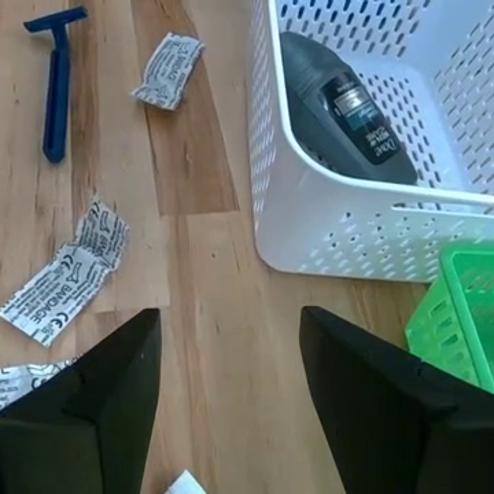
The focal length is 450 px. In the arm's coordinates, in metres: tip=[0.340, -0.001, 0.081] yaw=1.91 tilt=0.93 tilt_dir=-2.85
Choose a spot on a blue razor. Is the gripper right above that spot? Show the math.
Blue razor: at (52, 83)
Spot straight below the gripper: (206, 406)
Offset right in the picture ≈ -0.091 m
Offset up in the picture ≈ 0.178 m
Picture right, in the arm's axes = (cos(yaw), sin(yaw)) = (cos(1.91), sin(1.91)) = (-0.333, 0.943)
Picture up, in the arm's axes = (-sin(yaw), cos(yaw)) = (-0.943, -0.333)
Move = offset right × picture right + offset up × picture up = -0.091 × (-0.333, 0.943) + 0.178 × (-0.943, -0.333) = (-0.138, -0.145) m
Target = tip + move = (0.340, -0.001) + (-0.138, -0.145) = (0.202, -0.146) m
Distance to move = √((-0.138)² + (-0.145)²) = 0.200 m
Lined up (within 0.02 m)? 0.200 ≥ 0.02, so no
